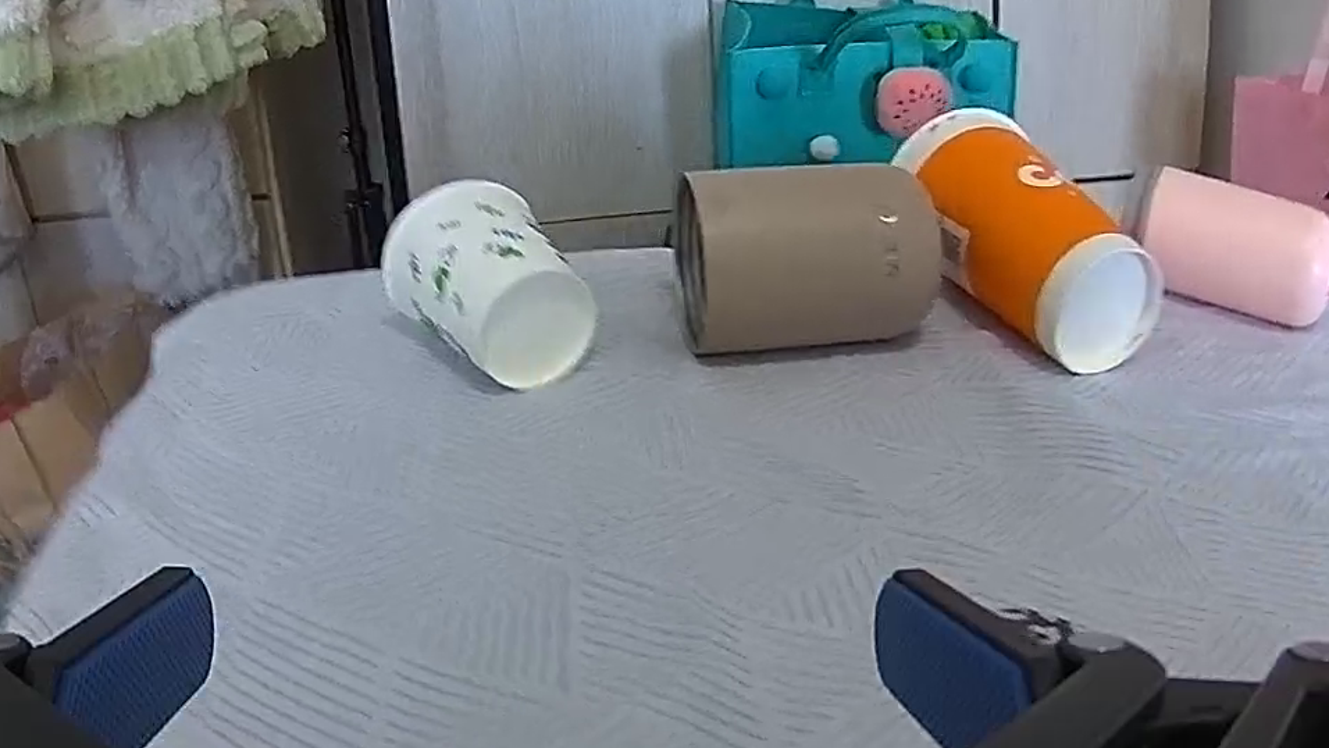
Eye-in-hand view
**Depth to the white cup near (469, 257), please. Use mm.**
410mm

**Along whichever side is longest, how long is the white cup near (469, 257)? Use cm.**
9.8cm

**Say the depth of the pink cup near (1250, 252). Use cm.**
40.6cm

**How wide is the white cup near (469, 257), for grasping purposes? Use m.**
0.060m

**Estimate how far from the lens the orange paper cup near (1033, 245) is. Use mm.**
391mm

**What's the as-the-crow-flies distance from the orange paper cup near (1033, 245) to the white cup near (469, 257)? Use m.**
0.232m

